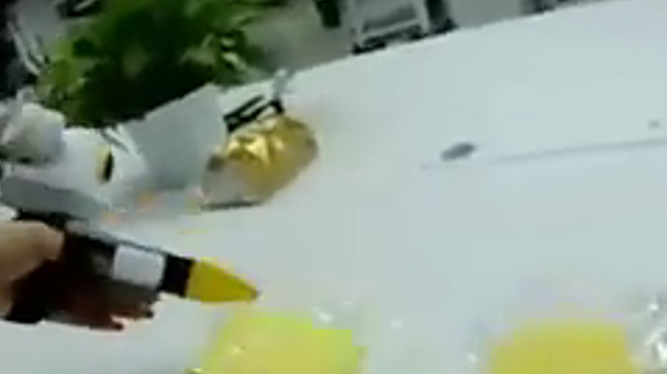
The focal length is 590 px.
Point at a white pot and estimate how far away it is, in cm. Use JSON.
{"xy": [177, 135], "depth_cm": 86.7}
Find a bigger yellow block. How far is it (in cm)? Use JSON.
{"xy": [277, 372], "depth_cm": 34.0}
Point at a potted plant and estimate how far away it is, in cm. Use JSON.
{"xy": [146, 65], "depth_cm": 78.7}
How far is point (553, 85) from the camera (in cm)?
66.8
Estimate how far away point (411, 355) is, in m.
0.364
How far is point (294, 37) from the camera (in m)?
4.609
